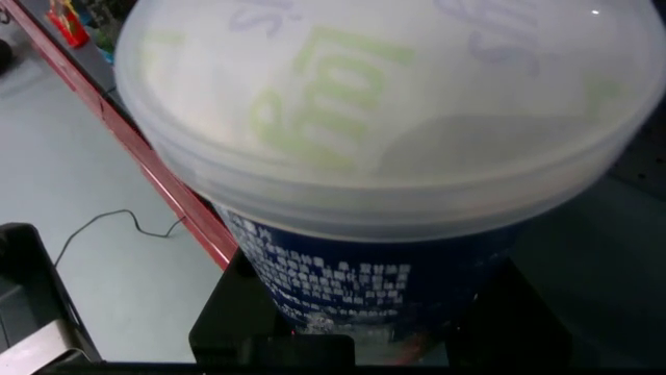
[request] Is the point at 95,128 less than 3.9 m away from where the picture was taken? (yes/no)
[reply] yes
[request] Is the point at 108,224 less than 0.6 m away from where the picture was taken? (yes/no)
[reply] no
[request] Is the point at 660,288 less than 0.44 m away from where the picture was taken? (yes/no)
[reply] yes
[request] Is the point at 174,255 less than 0.6 m away from where the picture was taken? (yes/no)
[reply] no
